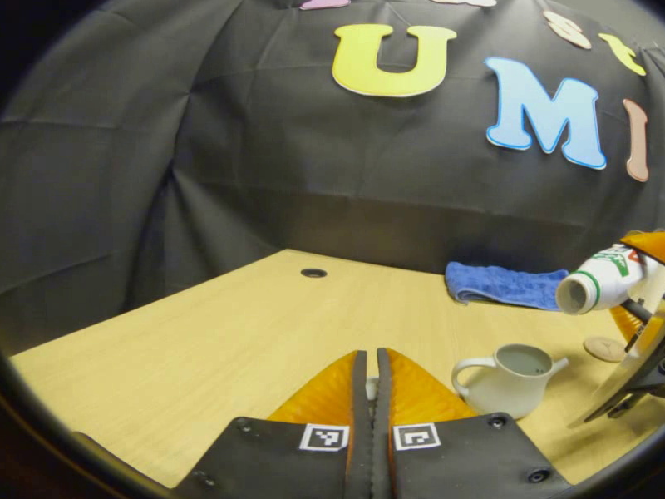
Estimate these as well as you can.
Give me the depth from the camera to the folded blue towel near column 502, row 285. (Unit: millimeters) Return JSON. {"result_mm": 499}
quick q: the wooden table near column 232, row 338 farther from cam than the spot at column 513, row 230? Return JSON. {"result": false}
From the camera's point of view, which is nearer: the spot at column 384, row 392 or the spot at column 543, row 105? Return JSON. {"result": "spot at column 384, row 392"}
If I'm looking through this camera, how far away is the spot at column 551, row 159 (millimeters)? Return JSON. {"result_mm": 492}
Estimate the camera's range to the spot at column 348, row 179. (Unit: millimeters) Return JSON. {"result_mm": 663}
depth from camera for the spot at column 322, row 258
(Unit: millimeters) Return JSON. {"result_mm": 752}
